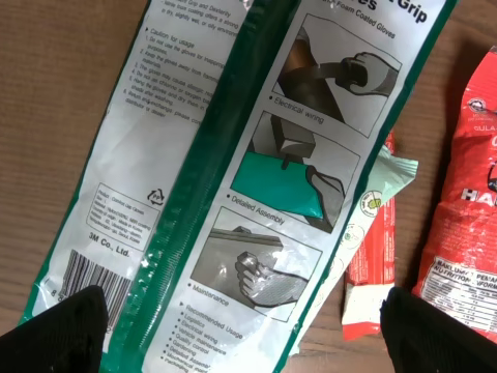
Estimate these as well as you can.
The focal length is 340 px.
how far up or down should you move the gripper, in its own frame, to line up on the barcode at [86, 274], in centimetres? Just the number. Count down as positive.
3.7
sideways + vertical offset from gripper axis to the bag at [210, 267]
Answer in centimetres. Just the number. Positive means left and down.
[1.3, 2.8]
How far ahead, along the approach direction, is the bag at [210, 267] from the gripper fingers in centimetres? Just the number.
5.1
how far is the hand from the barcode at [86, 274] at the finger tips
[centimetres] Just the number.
10.1
